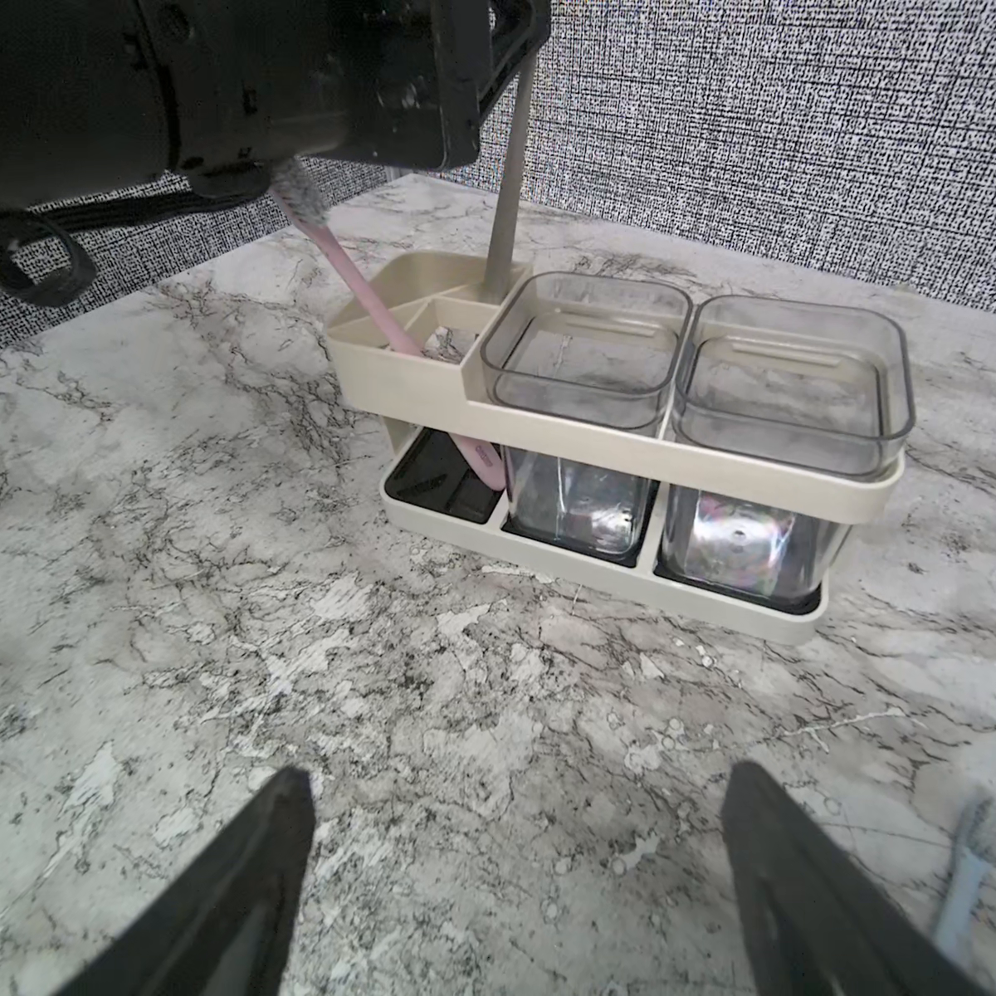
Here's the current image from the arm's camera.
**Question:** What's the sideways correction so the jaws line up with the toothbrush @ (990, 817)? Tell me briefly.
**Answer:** From here, 6 inches right.

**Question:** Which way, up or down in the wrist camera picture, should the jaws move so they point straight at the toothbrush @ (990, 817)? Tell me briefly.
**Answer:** Down.

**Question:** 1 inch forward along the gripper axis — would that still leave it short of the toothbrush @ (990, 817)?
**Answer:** Yes.

